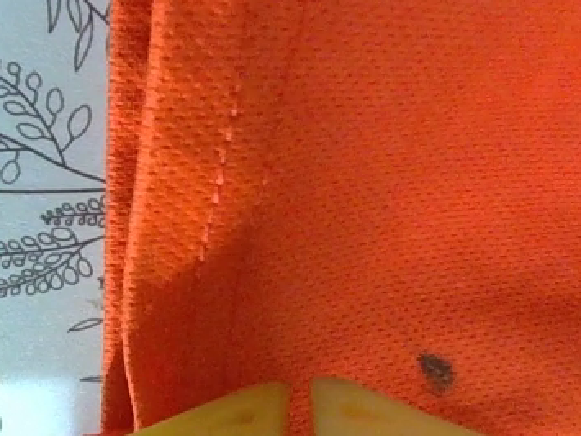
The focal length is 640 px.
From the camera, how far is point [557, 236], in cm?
11.5 centimeters.
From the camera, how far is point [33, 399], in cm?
10.2 centimeters.
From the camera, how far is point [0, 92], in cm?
8.4 centimeters.
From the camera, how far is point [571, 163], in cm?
11.2 centimeters.
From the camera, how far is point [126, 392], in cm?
10.4 centimeters.
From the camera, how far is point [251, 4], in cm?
8.2 centimeters.
